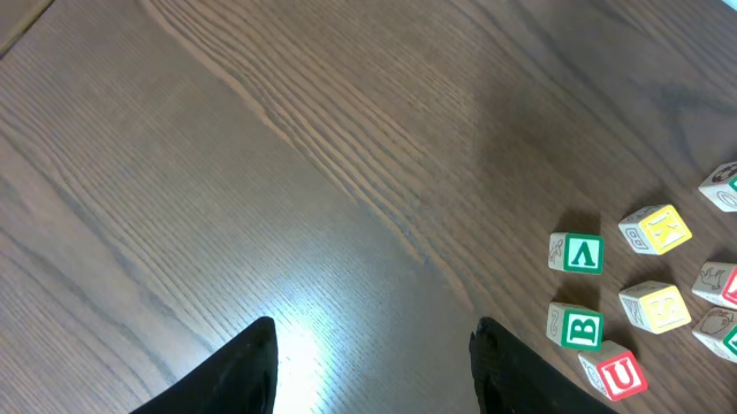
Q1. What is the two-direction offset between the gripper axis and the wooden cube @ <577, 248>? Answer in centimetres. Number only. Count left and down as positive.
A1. (-16.3, 8.6)

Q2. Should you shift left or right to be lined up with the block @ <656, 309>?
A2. right

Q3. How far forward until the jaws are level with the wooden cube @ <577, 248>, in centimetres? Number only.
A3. 17.9

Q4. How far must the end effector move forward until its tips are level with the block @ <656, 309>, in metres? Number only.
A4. 0.152

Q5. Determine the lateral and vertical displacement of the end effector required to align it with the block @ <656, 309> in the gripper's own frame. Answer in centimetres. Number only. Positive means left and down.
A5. (-22.1, 12.4)

